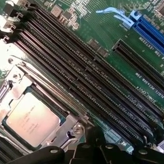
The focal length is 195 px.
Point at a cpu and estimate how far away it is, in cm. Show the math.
Pixel: (31, 117)
Opposite edges: (12, 102), (48, 135)
Span in pixels = √((48 − 12)² + (135 − 102)²) = 49 px
True span ≈ 4.3 cm
Distance = focal length × true span / span in pixels = 195 × 4.3 / 49 = 17.1 cm
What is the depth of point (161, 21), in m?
0.131
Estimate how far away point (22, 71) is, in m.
0.160
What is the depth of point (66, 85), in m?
0.156
